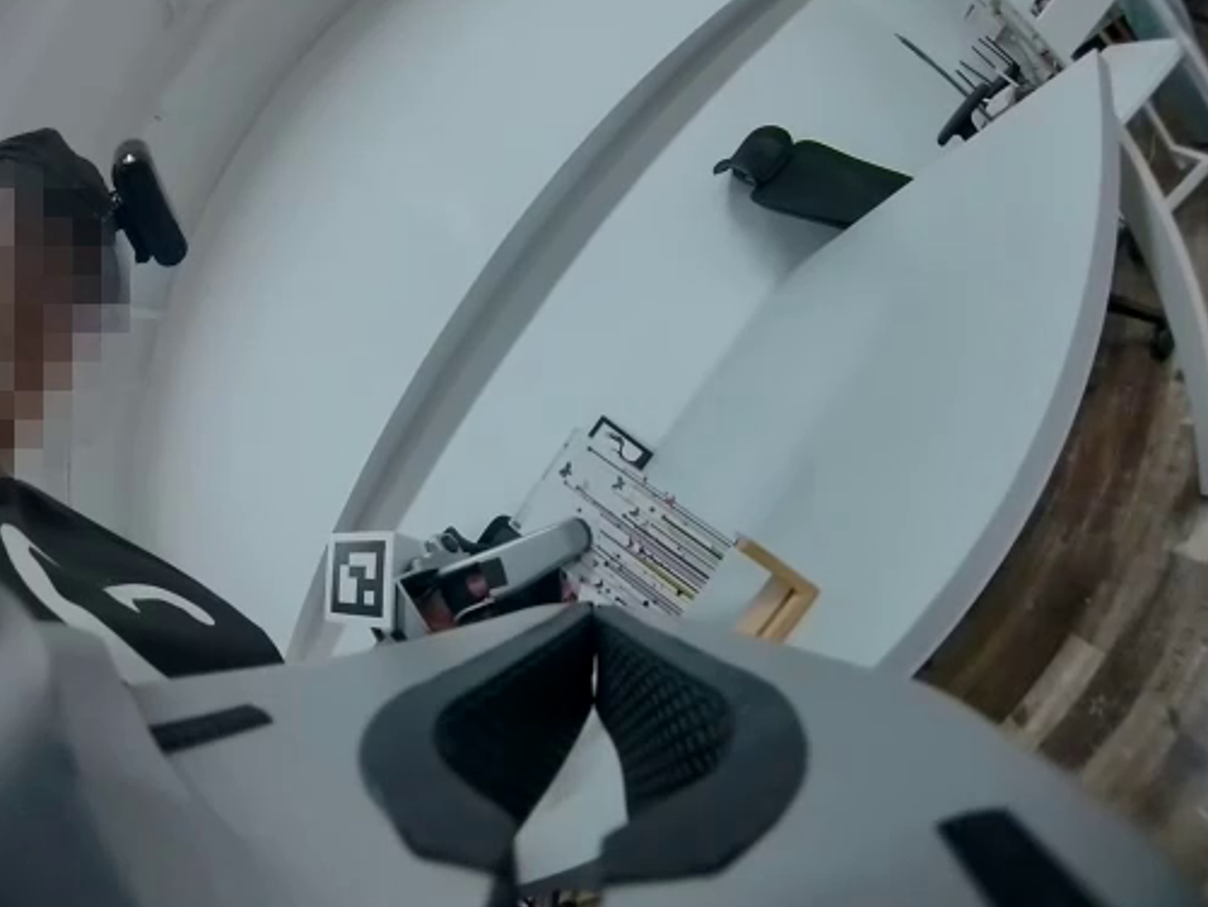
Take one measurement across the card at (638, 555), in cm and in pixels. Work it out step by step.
Real size ≈ 13.5 cm
Endpoints: (543, 479), (692, 598)
Size in the image = √((692 − 543)² + (598 − 479)²) = 191 px
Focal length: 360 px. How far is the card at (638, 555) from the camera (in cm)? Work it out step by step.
Distance = focal length × real size / size in the image = 360 × 13.5 / 191 = 25.4 cm
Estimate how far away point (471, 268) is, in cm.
93.8
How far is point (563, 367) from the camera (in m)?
1.10
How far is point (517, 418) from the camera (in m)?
1.13
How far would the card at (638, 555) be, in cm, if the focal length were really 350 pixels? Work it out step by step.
Distance = focal length × real size / size in the image = 350 × 13.5 / 191 = 24.7 cm
